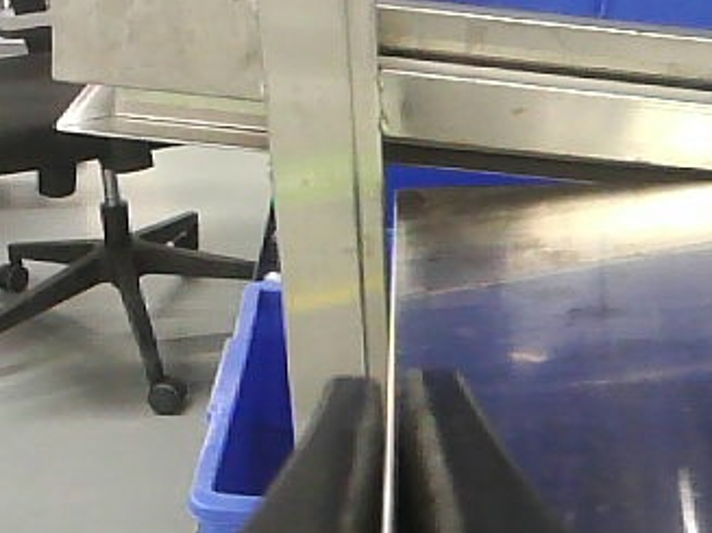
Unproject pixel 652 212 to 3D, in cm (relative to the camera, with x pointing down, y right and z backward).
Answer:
(-2.9, 16.1, -57.7)

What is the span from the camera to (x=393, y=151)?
0.624 meters

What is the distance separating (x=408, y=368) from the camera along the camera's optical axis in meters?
0.447

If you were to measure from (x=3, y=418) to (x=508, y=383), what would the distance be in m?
1.503

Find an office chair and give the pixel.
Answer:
[51, 140]

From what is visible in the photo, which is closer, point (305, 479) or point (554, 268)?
point (305, 479)

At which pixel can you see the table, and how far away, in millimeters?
[593,377], 437 millimeters

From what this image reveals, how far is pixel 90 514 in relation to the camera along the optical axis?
1566mm

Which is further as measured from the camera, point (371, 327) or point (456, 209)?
point (371, 327)

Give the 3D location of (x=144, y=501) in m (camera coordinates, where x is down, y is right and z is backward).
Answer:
(0.333, -0.300, -1.583)

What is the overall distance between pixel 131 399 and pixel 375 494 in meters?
1.761

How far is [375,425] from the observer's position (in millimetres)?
104

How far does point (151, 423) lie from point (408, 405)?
1685 millimetres

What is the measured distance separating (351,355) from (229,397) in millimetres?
298

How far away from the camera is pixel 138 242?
6.245ft

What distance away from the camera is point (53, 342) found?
1979 mm

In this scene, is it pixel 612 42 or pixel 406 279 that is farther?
pixel 612 42

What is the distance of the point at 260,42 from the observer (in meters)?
0.583

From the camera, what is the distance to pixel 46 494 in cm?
161.0
